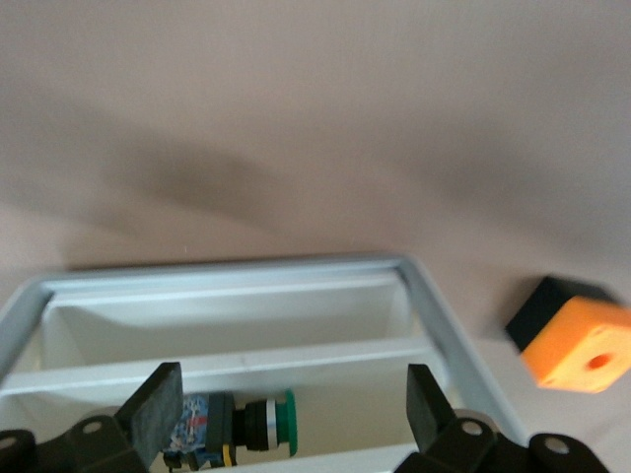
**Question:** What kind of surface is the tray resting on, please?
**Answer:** A plain, light beige-grey surface

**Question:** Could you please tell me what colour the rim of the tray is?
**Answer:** Grey

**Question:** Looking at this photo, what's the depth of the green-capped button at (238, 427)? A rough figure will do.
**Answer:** Roughly 22 centimetres.

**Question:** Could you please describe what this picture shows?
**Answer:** A gripper with two black fingers is over a divided white tray with a grey rim that holds a dark part with a green end, and an orange and black block lies outside the tray.

